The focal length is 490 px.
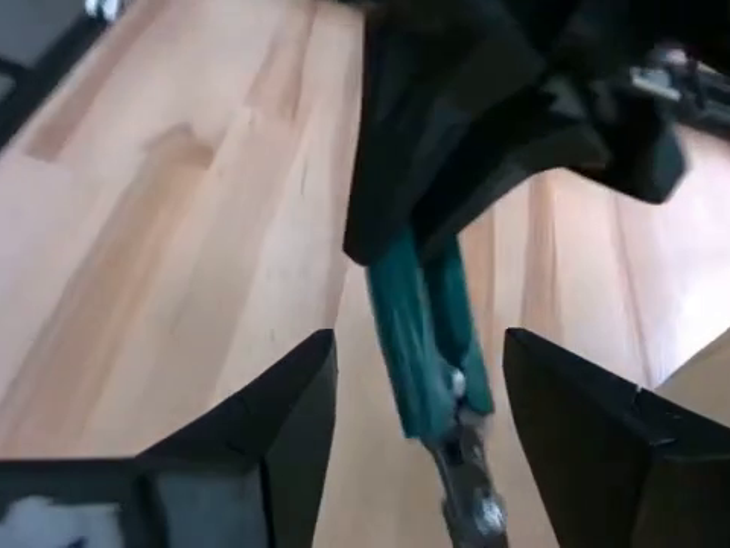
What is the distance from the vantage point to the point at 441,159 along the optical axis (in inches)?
5.89

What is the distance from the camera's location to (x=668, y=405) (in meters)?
0.069

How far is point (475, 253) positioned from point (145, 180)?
19.2cm

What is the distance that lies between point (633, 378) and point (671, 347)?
0.138ft

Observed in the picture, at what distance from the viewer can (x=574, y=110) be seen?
0.511ft

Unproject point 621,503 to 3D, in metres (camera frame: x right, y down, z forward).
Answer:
(0.034, 0.030, 0.064)

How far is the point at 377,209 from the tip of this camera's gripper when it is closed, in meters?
0.067

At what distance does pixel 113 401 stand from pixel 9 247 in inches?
3.60

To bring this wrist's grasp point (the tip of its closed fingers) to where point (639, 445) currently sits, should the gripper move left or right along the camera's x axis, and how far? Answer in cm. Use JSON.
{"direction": "right", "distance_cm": 1.9}

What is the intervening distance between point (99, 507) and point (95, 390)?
199 mm

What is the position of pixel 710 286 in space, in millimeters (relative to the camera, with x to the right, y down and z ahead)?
(243, 9, 336)

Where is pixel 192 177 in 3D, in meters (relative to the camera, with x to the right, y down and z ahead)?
(-0.096, -0.054, 0.280)

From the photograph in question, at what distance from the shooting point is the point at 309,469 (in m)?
0.081

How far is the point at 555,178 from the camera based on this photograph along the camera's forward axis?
0.357m

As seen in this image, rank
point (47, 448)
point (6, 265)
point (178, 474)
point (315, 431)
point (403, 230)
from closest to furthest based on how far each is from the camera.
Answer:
point (178, 474) → point (315, 431) → point (403, 230) → point (47, 448) → point (6, 265)

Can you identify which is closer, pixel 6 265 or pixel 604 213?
pixel 6 265

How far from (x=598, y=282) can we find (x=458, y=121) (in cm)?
21.8

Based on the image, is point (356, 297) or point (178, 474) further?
point (356, 297)

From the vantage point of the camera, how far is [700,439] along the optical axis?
0.059 meters

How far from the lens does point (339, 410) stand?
0.757ft

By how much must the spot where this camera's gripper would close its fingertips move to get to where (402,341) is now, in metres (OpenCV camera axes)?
(-0.003, 0.004, 0.052)

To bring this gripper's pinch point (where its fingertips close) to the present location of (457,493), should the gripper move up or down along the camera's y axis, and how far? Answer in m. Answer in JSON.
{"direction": "down", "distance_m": 0.048}

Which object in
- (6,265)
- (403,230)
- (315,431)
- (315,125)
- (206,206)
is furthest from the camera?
(315,125)

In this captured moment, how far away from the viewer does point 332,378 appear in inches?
3.75

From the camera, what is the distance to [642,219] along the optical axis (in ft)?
1.169

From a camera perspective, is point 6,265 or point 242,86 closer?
point 6,265

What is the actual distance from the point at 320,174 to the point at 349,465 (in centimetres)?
16.9
